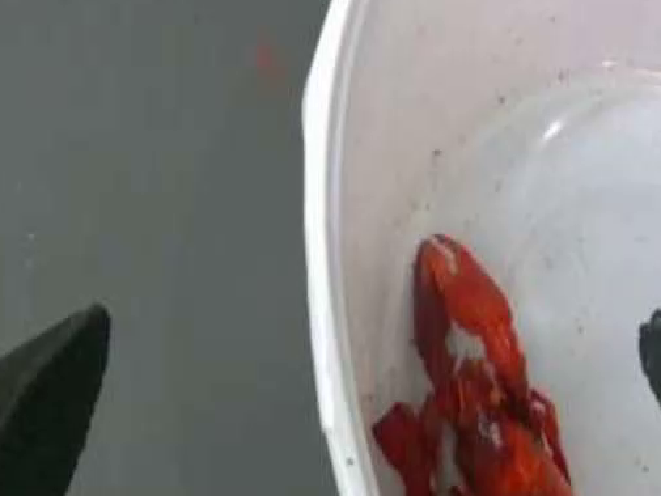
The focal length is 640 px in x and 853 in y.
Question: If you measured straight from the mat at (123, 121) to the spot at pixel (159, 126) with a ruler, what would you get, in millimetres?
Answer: roughly 12 millimetres

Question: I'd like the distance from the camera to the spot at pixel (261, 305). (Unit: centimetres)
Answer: Depth: 20.6 centimetres.

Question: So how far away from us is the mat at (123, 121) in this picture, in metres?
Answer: Maybe 0.224 metres.

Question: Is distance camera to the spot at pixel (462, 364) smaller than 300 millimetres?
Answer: yes

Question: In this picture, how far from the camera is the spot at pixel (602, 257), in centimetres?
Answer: Approximately 21.5 centimetres.

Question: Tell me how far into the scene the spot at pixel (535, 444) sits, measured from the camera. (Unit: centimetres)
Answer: I'd say 17.4 centimetres.

